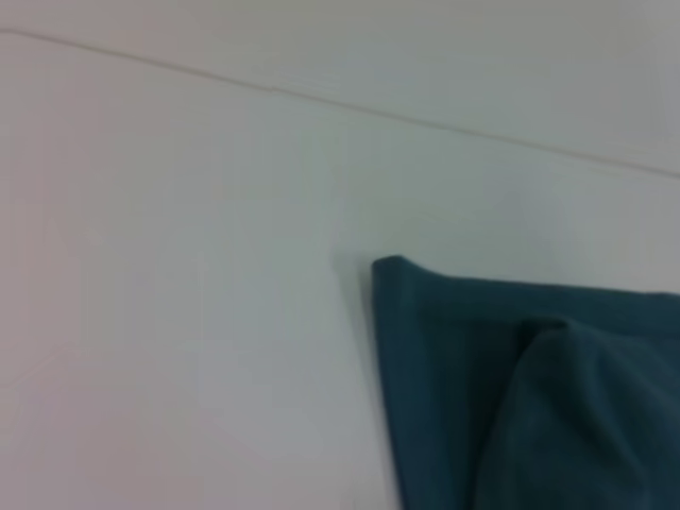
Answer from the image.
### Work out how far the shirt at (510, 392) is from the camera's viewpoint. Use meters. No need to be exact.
roughly 0.25 meters

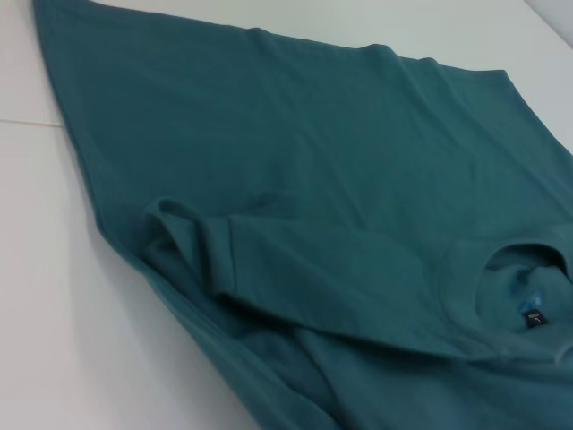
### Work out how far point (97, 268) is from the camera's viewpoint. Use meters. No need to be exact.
roughly 0.27 meters

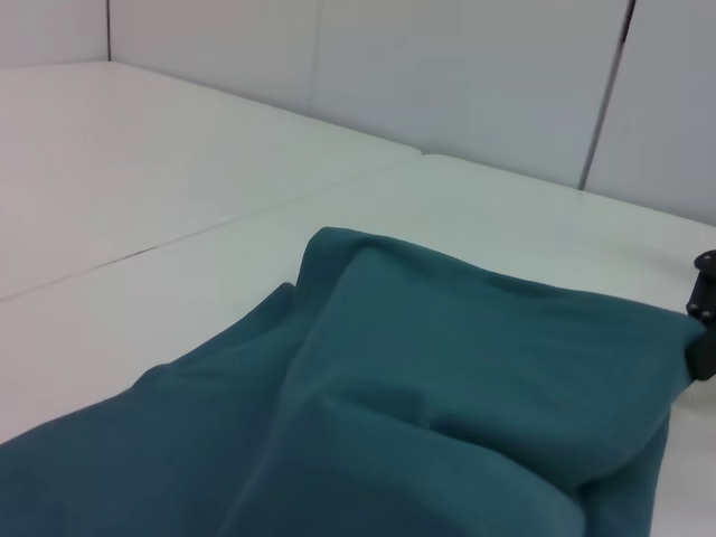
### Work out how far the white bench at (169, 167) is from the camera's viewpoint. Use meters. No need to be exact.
roughly 0.68 meters

